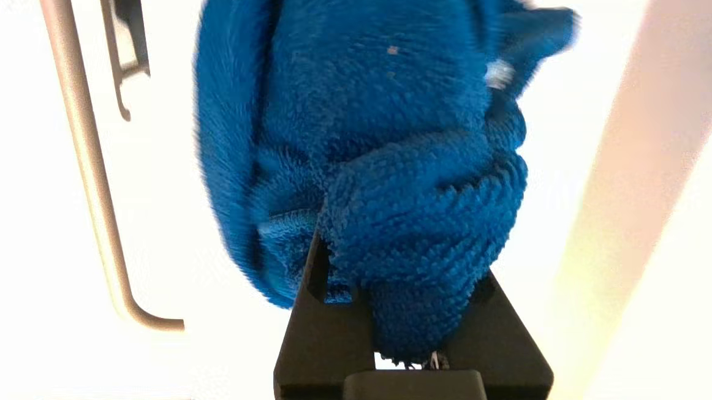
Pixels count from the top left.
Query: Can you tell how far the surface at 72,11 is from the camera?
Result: The surface at 72,11 sits 16.6 centimetres from the camera.
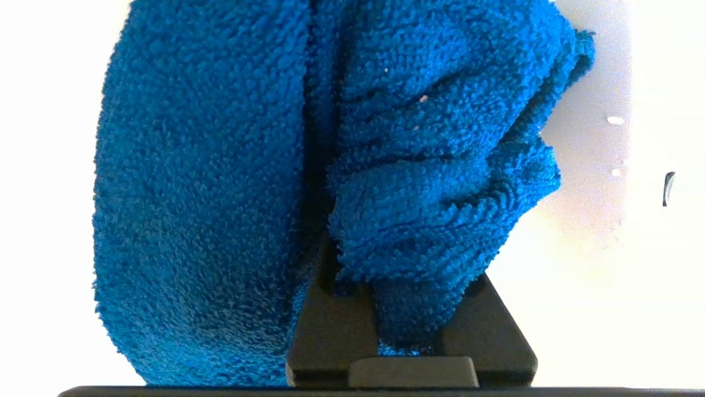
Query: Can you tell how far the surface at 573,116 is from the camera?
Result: The surface at 573,116 sits 13.9 centimetres from the camera.
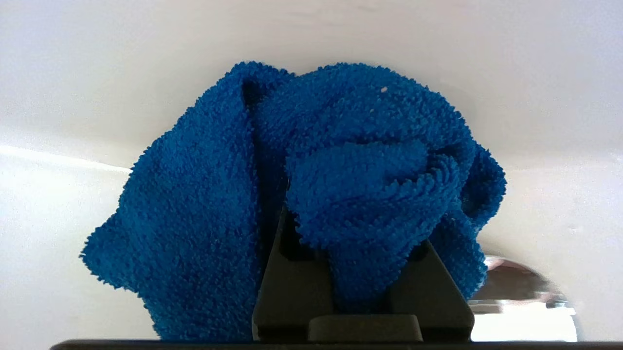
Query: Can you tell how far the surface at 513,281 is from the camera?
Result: The surface at 513,281 sits 14.2 centimetres from the camera.
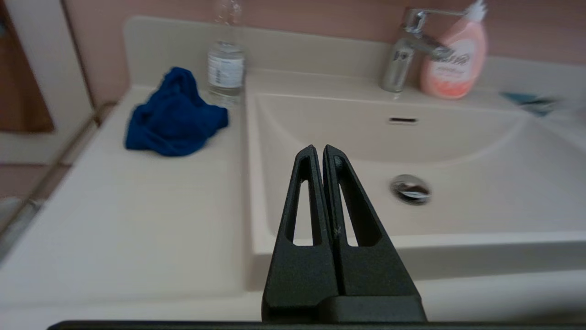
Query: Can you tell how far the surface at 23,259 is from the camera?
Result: The surface at 23,259 sits 28.6 centimetres from the camera.
